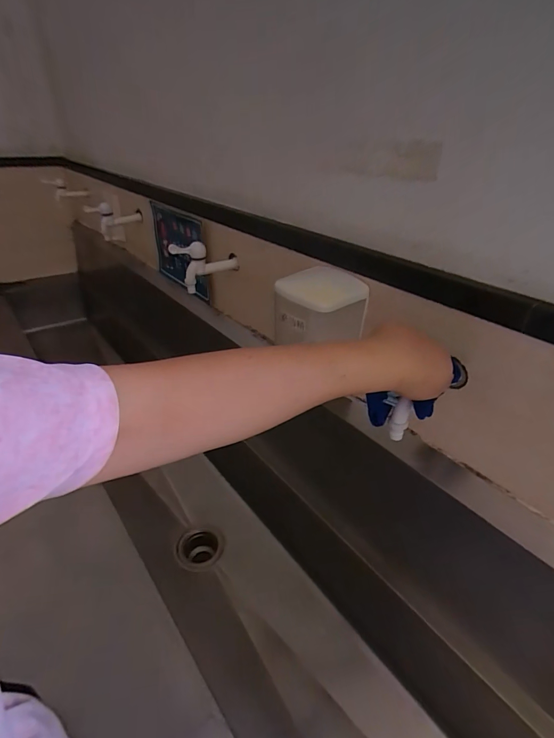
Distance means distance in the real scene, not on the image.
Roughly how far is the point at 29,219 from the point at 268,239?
122.7 cm

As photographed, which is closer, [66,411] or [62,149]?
[66,411]

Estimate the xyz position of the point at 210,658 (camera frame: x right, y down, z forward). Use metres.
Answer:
(-0.128, 0.557, 0.710)

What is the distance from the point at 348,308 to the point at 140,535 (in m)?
0.748

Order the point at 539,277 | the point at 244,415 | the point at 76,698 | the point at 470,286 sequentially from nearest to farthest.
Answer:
1. the point at 244,415
2. the point at 539,277
3. the point at 470,286
4. the point at 76,698

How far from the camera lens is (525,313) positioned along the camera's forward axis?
388mm

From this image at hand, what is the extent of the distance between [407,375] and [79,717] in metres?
0.596

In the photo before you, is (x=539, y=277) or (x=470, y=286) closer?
(x=539, y=277)

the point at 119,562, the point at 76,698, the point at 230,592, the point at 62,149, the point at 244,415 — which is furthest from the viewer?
the point at 62,149

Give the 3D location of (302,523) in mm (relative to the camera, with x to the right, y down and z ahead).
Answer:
(58, 346, 828)

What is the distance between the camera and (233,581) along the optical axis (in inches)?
32.07

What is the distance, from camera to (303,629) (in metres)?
0.733

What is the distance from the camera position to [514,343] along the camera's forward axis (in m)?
0.405

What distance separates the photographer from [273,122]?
0.522m

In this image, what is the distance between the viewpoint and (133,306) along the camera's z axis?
156.1 centimetres

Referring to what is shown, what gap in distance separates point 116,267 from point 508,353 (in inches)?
58.66

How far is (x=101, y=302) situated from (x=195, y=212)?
908 mm

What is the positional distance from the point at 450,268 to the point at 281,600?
28.12 inches

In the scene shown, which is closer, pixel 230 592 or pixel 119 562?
pixel 119 562

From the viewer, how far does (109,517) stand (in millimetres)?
667

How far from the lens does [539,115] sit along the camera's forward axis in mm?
340

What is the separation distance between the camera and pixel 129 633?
545 millimetres

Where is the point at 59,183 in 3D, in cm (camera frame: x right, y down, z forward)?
(-74.2, -63.3, 125.8)
